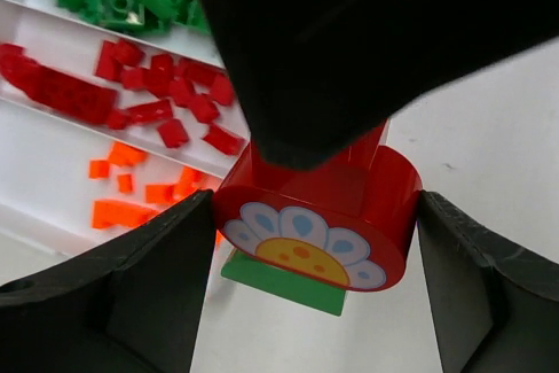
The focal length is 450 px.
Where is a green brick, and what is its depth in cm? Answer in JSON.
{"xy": [242, 269], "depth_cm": 15.7}
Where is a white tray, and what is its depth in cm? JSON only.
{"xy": [28, 188], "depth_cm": 40.4}
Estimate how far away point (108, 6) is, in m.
0.350
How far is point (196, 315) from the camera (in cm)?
12.5
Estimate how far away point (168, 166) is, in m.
0.377
